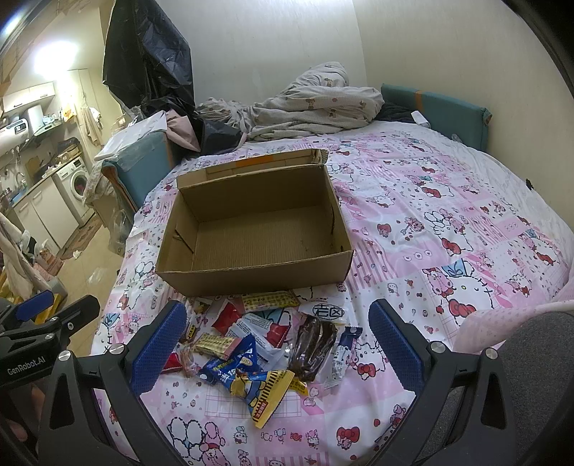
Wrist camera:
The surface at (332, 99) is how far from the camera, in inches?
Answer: about 35.6 in
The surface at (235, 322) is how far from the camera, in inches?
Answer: about 10.9 in
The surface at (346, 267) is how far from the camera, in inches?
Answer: about 11.9 in
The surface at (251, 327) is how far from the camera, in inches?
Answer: about 10.9 in
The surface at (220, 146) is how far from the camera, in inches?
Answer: about 39.5 in
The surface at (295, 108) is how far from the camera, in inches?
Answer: about 38.8 in
